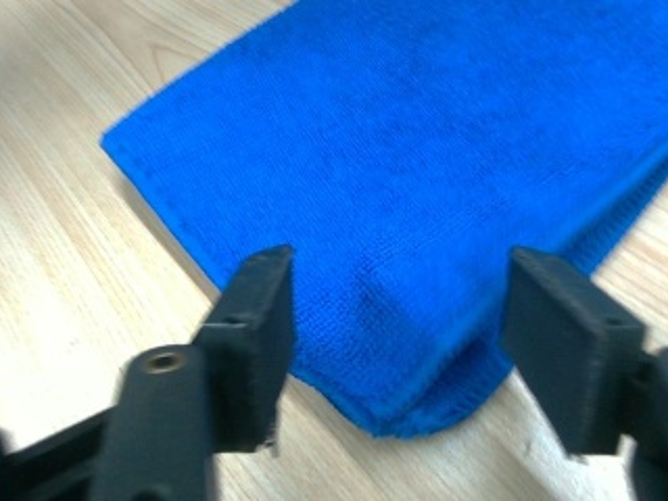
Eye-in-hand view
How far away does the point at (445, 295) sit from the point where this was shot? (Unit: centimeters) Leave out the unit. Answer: 10.9
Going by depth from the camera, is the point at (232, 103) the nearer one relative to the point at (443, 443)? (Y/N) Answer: N
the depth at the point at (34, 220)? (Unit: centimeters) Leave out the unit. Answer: 17.5
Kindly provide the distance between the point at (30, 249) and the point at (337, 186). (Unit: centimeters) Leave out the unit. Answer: 11.4
